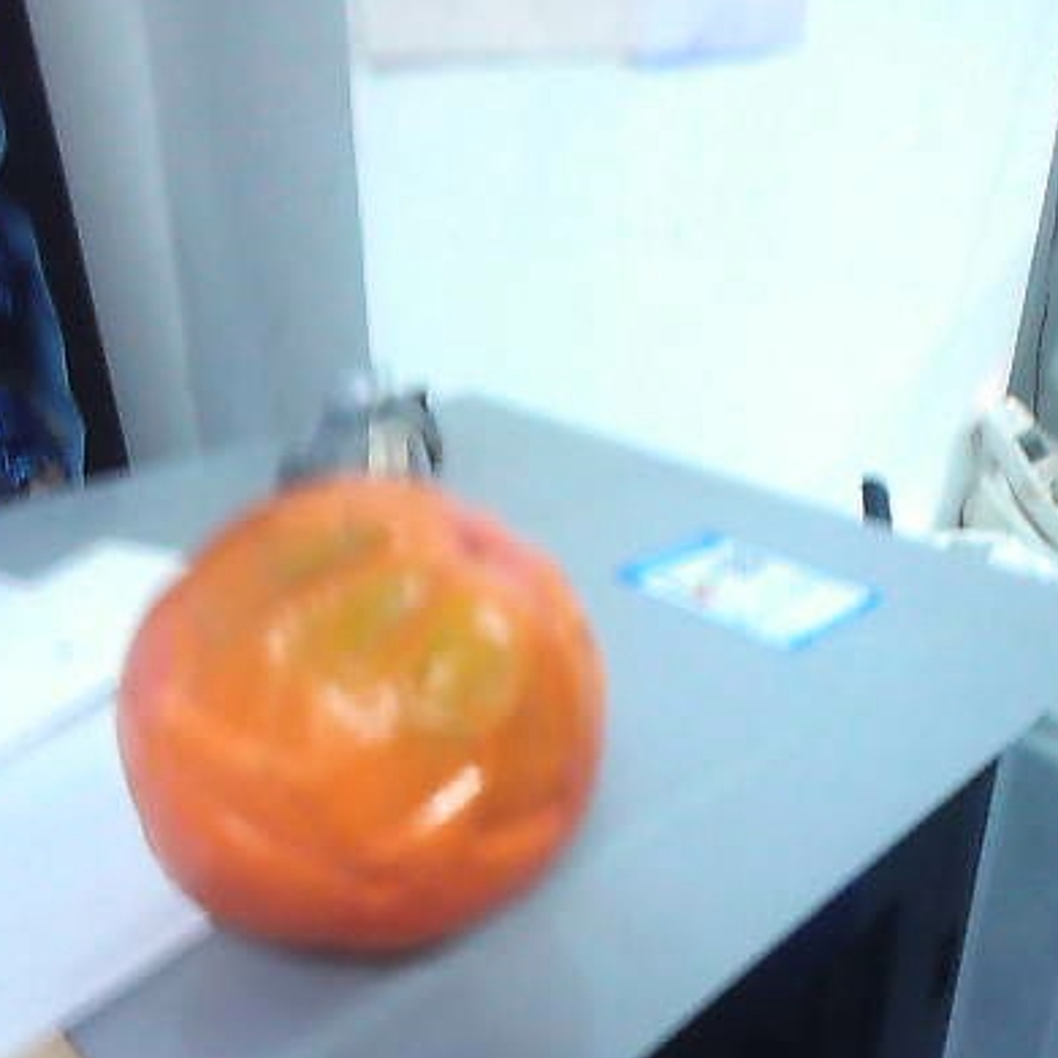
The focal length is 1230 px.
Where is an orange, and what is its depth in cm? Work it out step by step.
Location: (362, 709)
Edges: (201, 904), (518, 544)
Size in pixels = sqrt((518 - 201)**2 + (904 - 544)**2) = 480 px
True size ~ 7.4 cm
Depth = focal length * true size / size in pixels = 1230 * 7.4 / 480 = 19.0 cm
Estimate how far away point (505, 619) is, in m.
0.191
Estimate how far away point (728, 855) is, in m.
0.236
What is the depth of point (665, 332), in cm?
69.5
